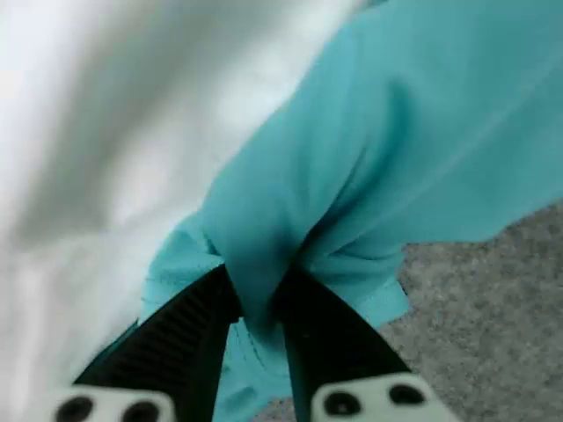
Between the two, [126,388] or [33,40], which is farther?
[33,40]

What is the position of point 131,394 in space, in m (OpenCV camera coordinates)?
(-0.026, 0.035, 0.074)

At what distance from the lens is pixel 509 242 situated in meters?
0.155

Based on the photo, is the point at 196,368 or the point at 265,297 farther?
the point at 265,297

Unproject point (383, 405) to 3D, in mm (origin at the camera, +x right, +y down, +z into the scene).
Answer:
(20, 36, 73)

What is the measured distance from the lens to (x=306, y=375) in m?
0.083

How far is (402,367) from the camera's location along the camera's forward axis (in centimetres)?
8.5

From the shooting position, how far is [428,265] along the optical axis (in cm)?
16.0

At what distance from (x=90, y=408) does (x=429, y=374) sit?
16.6 centimetres

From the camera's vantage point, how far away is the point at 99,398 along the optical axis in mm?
74

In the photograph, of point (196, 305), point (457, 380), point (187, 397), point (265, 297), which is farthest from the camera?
point (457, 380)

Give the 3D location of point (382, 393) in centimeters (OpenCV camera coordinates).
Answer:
(2.1, 3.5, 7.5)

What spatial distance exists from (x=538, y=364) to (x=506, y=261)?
0.070 m

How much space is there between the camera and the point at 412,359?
186 mm

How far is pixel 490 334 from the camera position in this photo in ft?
0.588

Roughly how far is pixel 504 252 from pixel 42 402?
0.522ft

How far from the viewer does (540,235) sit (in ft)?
0.505

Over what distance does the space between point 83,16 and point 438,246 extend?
14.4 cm

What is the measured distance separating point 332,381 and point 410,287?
9.5 centimetres

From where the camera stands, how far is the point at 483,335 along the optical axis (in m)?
0.179

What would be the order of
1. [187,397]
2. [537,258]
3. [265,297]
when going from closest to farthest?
[187,397]
[265,297]
[537,258]

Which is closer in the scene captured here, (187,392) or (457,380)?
(187,392)
